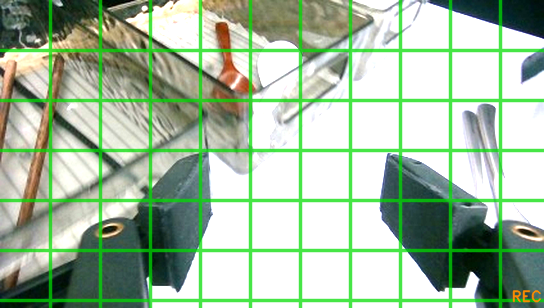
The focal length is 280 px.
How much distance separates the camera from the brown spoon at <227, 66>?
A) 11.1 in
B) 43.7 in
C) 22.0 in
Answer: A)
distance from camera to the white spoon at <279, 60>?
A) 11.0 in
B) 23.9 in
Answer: A)
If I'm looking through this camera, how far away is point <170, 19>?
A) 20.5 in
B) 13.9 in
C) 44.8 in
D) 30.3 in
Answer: B)
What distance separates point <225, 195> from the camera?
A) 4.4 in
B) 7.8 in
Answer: B)
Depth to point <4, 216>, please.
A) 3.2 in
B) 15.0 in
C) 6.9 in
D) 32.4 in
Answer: C)
